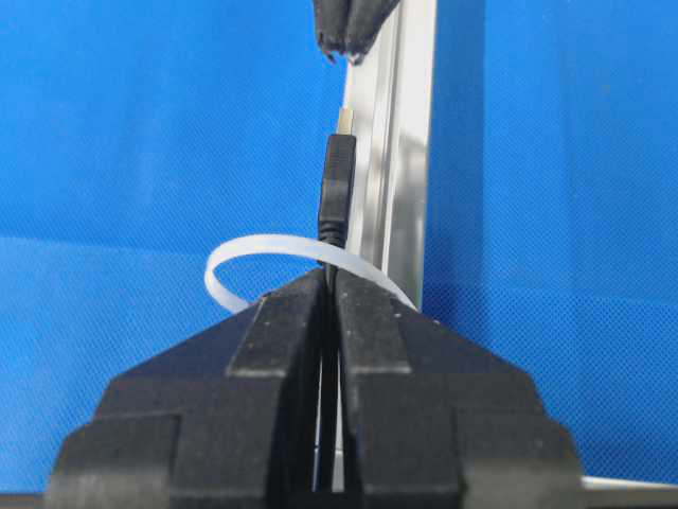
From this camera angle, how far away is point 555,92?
10.47 inches

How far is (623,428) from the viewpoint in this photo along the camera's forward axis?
21.1 centimetres

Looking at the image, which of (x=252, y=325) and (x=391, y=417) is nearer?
(x=391, y=417)

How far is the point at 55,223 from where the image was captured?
24.3cm

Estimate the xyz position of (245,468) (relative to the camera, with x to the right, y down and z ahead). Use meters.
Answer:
(-0.008, 0.019, 0.065)

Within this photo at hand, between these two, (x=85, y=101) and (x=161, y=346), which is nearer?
(x=161, y=346)

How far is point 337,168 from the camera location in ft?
0.536

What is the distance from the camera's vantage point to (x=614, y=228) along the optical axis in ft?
0.793

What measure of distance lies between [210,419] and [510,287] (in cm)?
17.5

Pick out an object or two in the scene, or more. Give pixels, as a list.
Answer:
- wire [337,200]

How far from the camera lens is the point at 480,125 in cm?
26.0

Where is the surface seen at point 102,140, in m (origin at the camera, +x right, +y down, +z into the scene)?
(-0.087, -0.046, 0.258)

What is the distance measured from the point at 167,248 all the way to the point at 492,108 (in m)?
0.132

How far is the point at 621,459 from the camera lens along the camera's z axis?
0.207m

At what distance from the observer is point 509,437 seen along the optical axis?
0.227ft

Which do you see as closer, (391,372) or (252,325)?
(391,372)

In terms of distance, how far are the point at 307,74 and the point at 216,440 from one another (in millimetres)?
220
